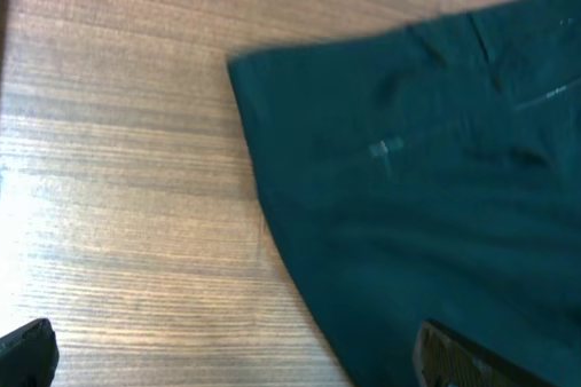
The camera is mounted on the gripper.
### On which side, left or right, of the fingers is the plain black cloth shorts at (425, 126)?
right

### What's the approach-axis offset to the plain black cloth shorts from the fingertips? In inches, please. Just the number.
9.2

